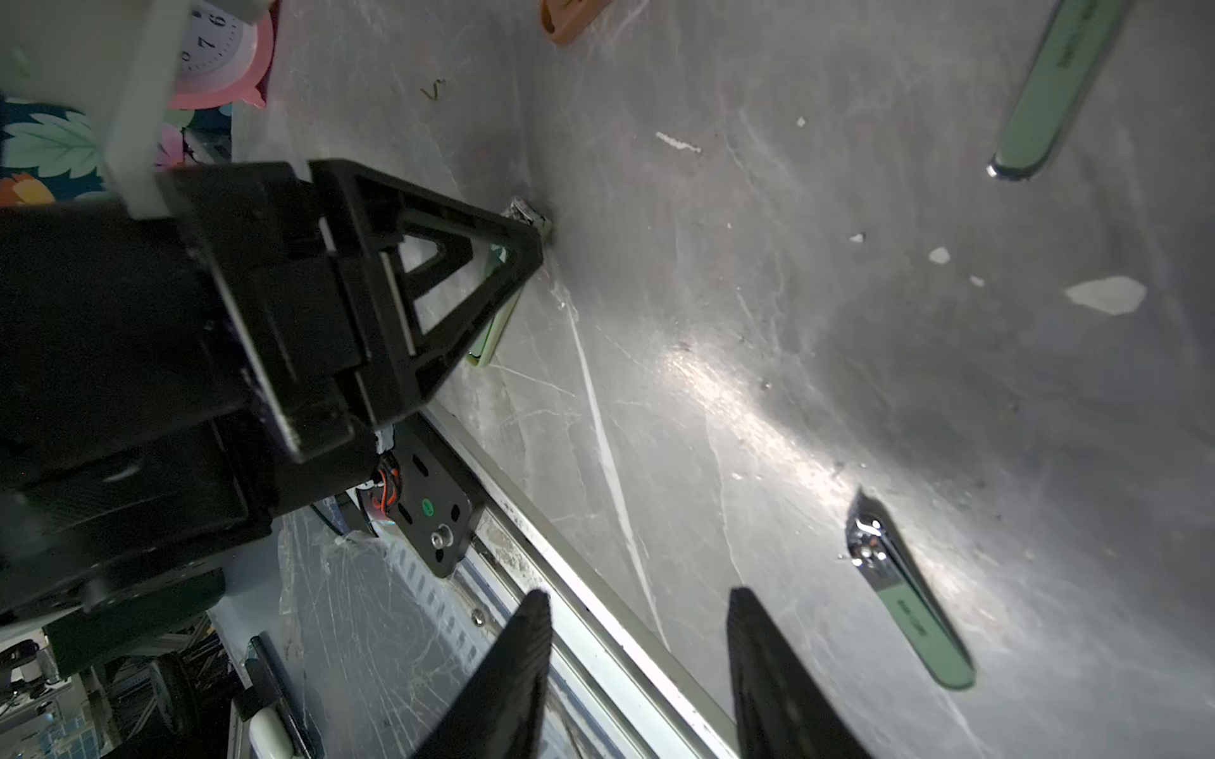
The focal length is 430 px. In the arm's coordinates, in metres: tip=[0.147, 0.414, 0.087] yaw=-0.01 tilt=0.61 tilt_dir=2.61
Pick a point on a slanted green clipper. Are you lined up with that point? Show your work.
Slanted green clipper: pixel (879, 555)
Spot straight below the gripper: (727, 485)
Gap right in the picture ≈ 0.050 m
Gap up in the picture ≈ -0.010 m
Picture right, in the arm's axes = (cos(yaw), sin(yaw)) = (cos(-0.01), sin(-0.01)) = (1.000, -0.010)
Picture up, in the arm's axes = (-sin(yaw), cos(yaw)) = (0.010, 1.000)
Move = gap right × picture right + gap up × picture up = 0.050 × (1.000, -0.010) + (-0.010) × (0.010, 1.000) = (0.050, -0.011) m
Goal = tip + move = (0.147, 0.414) + (0.050, -0.011) = (0.197, 0.403) m
Length of the move = √(0.050² + (-0.011)²) = 0.051 m
Lined up (within 0.02 m)? 0.051 ≥ 0.02, so no
